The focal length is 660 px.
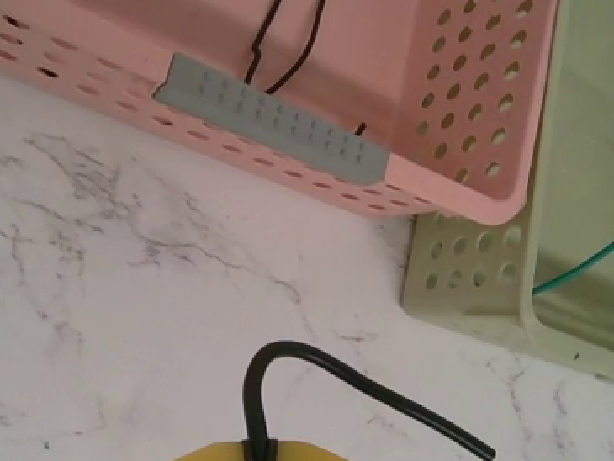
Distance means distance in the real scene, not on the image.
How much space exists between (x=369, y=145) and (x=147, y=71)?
0.247ft

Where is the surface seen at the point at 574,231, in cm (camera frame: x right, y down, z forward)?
(15.5, 0.1, 39.4)

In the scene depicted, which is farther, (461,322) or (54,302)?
(461,322)

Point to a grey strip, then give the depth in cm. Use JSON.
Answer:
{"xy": [266, 121], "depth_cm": 20.3}

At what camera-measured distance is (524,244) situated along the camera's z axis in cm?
26.1

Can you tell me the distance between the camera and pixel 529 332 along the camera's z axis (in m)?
0.255

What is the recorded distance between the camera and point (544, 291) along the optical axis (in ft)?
1.232

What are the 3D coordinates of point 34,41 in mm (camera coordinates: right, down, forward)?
(-84, -59, 201)

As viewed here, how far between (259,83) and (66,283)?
122mm

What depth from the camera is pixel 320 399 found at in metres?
0.294

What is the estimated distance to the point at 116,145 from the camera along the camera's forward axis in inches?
10.27

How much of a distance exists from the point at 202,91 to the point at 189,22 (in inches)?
4.07

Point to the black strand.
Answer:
(300, 352)

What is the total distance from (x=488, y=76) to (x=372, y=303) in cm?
11.3

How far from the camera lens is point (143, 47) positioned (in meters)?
0.184

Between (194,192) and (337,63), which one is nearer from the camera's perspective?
(194,192)

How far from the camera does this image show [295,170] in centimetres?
26.7

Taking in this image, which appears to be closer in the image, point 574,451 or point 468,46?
point 468,46

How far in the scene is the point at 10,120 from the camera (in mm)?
241
